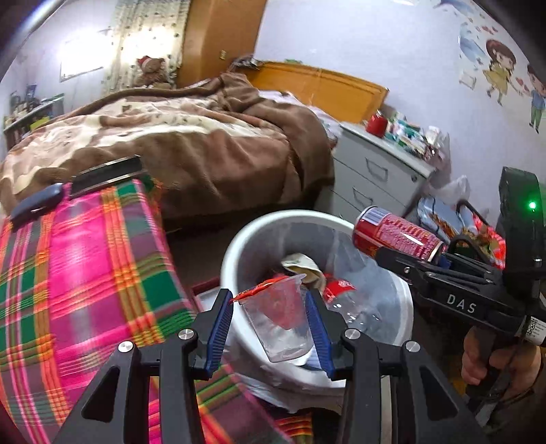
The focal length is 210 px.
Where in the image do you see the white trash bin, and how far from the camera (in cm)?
(232, 252), 22.2 cm

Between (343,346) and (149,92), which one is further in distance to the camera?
(149,92)

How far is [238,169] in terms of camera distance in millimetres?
606

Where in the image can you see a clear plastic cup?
[279, 321]

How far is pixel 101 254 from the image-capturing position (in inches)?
7.31

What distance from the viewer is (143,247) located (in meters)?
0.209

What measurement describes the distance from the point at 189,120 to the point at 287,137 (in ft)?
1.191

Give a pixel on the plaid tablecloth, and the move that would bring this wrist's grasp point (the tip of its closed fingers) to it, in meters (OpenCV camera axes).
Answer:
(102,273), offset (-0.181, 0.000, 0.041)

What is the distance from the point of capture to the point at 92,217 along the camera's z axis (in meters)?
0.218

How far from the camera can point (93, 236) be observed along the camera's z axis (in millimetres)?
198

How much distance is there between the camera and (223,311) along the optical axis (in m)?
0.094

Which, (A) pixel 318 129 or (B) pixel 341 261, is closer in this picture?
(B) pixel 341 261

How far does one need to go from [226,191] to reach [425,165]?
0.697 meters

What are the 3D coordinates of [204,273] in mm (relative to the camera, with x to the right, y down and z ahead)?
(-196, 97, 594)

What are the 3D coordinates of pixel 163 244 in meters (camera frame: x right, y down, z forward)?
(-0.127, 0.004, 0.227)

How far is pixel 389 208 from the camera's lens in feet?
2.258

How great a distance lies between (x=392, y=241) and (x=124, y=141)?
0.668 metres

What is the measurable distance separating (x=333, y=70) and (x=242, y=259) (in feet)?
4.594

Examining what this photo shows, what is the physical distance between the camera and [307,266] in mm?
268
